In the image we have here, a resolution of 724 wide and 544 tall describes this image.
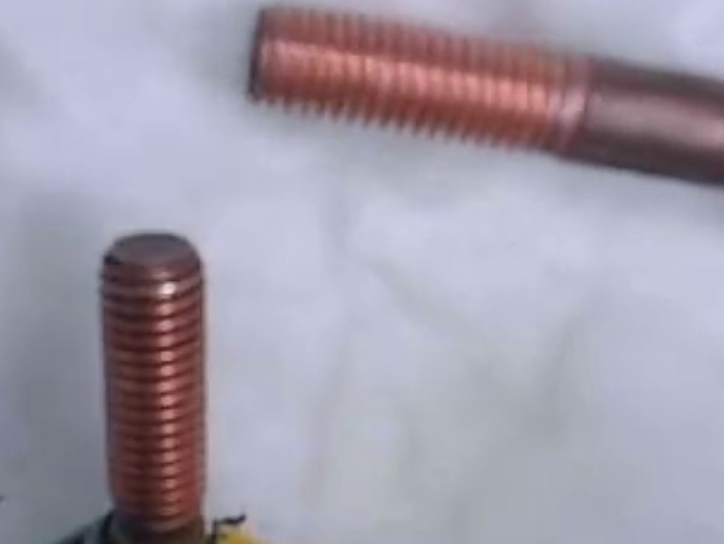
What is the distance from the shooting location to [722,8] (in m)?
0.115

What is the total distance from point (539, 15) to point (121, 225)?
0.047m

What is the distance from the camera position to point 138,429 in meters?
0.103

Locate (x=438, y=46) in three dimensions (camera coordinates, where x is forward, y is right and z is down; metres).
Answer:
(0.105, 0.007, -0.021)

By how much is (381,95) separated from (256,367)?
0.120 feet

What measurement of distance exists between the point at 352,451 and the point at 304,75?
50 millimetres

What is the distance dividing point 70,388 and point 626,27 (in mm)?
71

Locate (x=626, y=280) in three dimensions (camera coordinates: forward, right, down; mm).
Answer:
(127, 29, 1)

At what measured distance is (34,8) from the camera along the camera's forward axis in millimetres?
105

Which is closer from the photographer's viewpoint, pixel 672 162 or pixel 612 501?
pixel 672 162

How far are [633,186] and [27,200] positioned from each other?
0.212ft

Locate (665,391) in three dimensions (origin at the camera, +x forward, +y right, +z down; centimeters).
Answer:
(13.5, 3.6, 1.4)

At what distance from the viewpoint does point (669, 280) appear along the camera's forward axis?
5.05 inches

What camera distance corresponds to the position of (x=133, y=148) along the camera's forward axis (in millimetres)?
112

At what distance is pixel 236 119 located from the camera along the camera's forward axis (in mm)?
113

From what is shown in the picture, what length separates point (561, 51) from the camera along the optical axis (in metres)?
0.108

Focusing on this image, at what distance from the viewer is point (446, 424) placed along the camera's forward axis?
13.3 cm

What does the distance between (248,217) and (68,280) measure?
2.1 centimetres

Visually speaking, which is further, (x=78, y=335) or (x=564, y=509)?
(x=564, y=509)

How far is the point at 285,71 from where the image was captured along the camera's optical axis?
0.340 feet

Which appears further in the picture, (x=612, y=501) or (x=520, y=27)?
(x=612, y=501)
